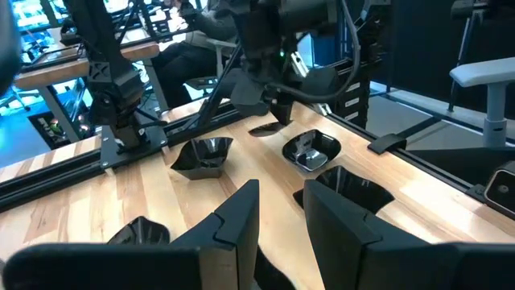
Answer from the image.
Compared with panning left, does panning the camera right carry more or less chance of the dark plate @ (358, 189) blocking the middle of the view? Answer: more
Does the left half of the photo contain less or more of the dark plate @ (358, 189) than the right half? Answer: less
